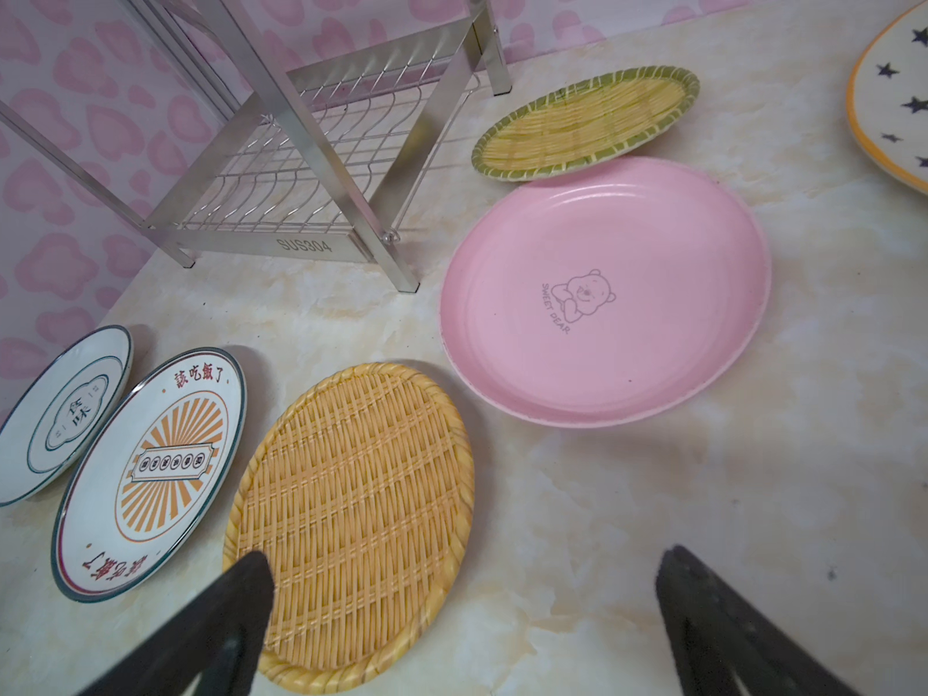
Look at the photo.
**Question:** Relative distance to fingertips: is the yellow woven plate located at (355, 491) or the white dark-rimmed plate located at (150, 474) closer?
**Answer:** the yellow woven plate

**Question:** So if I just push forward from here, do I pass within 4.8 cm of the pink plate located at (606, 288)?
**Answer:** no

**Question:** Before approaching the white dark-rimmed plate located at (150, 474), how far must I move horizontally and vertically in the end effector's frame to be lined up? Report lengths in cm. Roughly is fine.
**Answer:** left 28 cm, down 16 cm

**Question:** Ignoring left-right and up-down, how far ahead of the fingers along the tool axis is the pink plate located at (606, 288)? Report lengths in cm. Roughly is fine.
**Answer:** approx. 19 cm

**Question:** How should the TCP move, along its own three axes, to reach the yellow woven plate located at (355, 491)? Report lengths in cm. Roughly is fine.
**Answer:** left 7 cm, down 11 cm, forward 13 cm

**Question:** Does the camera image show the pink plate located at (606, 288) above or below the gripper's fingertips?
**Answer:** above

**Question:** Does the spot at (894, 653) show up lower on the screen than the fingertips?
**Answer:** yes

